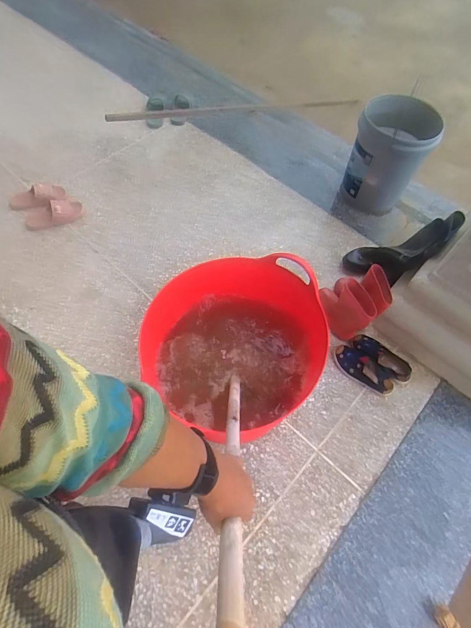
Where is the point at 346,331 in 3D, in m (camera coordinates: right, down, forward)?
(0.399, 0.061, 1.299)

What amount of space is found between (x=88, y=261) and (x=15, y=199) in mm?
487

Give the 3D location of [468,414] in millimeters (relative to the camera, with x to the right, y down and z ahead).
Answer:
(795, 341, 1233)

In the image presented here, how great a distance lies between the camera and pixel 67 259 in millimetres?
1477

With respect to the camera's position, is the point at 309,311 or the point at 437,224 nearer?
the point at 309,311

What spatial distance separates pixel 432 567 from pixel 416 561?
0.144ft

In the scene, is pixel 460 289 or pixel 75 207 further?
pixel 75 207

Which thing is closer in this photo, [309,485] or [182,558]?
[182,558]

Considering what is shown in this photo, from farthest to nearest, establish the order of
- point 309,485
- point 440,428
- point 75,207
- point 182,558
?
1. point 75,207
2. point 440,428
3. point 309,485
4. point 182,558

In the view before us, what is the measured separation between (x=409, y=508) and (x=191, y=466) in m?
0.994

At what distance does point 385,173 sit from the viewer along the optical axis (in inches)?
60.88

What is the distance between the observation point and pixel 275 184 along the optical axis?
1.782m

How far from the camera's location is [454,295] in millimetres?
1108

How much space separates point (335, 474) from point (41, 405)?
1091mm

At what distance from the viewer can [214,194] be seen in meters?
1.714

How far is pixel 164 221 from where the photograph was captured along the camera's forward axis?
160.2 centimetres

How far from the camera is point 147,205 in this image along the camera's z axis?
5.379 feet

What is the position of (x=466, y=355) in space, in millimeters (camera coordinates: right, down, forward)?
(764, 137, 1199)

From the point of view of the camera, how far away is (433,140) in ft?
4.547

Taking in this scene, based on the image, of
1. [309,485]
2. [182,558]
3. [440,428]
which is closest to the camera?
[182,558]

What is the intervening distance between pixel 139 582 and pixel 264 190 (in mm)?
1569

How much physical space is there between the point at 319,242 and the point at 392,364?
0.622 meters

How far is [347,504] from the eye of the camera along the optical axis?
1.066 m
